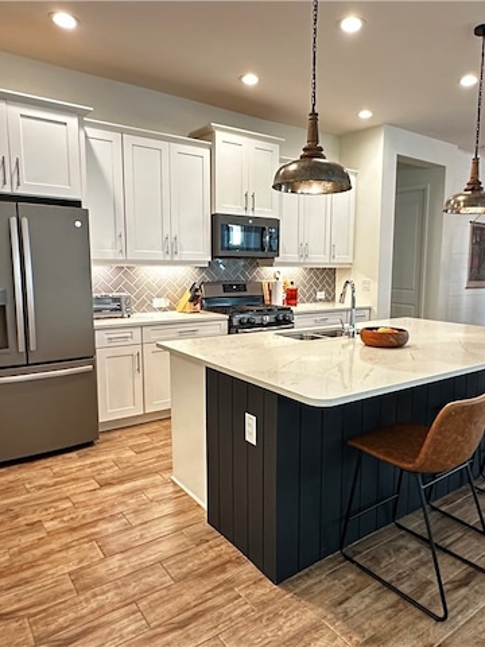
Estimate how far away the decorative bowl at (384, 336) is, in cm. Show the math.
Edge pixels: (359, 335), (409, 335)
Physical size ≈ 29.3 cm
Size in pixels = 409 − 359 = 50 px
Focal length ≈ 450 px
Depth = focal length × physical size / size in pixels = 450 × 29.3 / 50 = 263.7 cm
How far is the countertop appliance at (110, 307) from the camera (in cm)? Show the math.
Edge pixels: (92, 306), (132, 305)
Physical size ≈ 33.1 cm
Size in pixels = √((132 − 92)² + (306 − 305)²) = 40 px
Depth = focal length × physical size / size in pixels = 450 × 33.1 / 40 = 372.4 cm
